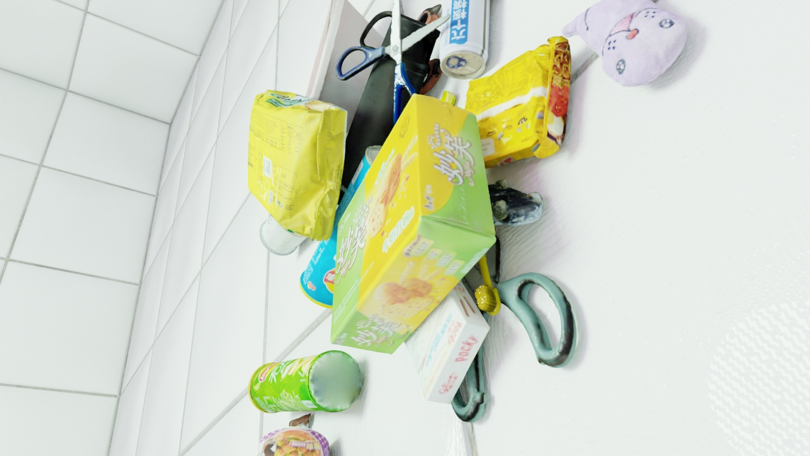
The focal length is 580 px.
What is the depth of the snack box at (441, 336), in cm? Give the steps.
Edge pixels: (461, 282), (427, 400)
True size parallel to the image plane ≈ 11.8 cm
Size in pixels = √((461 - 427)² + (400 - 282)²) = 123 px
Depth = focal length · true size / size in pixels = 580 · 11.8 / 123 = 55.6 cm
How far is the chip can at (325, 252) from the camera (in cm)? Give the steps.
Edge pixels: (368, 146), (319, 306)
True size parallel to the image plane ≈ 20.6 cm
Size in pixels = √((368 - 319)² + (306 - 146)²) = 167 px
Depth = focal length · true size / size in pixels = 580 · 20.6 / 167 = 71.5 cm
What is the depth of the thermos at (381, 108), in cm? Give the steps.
Edge pixels: (371, 20), (348, 186)
True size parallel to the image plane ≈ 21.1 cm
Size in pixels = √((371 - 348)² + (186 - 20)²) = 168 px
Depth = focal length · true size / size in pixels = 580 · 21.1 / 168 = 72.8 cm
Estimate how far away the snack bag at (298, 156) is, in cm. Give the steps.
Edge pixels: (298, 94), (299, 235)
True size parallel to the image plane ≈ 17.8 cm
Size in pixels = √((299 - 298)² + (235 - 94)²) = 141 px
Depth = focal length · true size / size in pixels = 580 · 17.8 / 141 = 73.2 cm
